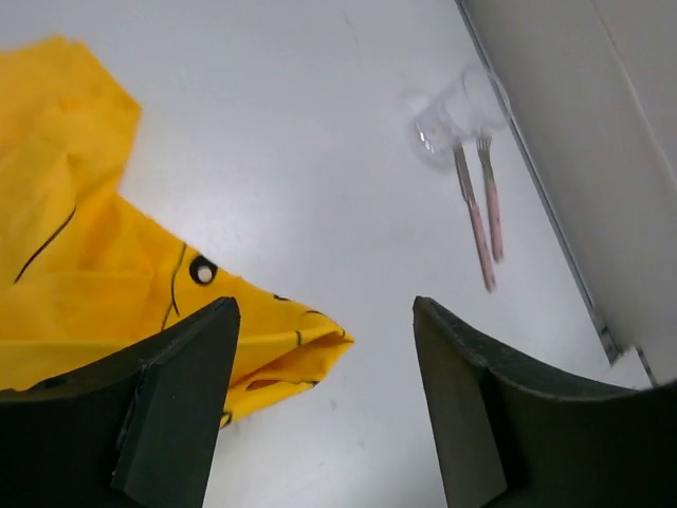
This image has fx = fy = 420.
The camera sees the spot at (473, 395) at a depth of 8.4 centimeters.
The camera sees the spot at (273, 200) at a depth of 40.0 centimeters.
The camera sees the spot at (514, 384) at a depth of 7.0 centimeters.
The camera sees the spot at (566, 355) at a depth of 58.0 centimeters.
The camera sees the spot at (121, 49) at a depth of 35.8 centimeters.
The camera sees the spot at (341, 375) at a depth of 38.7 centimeters.
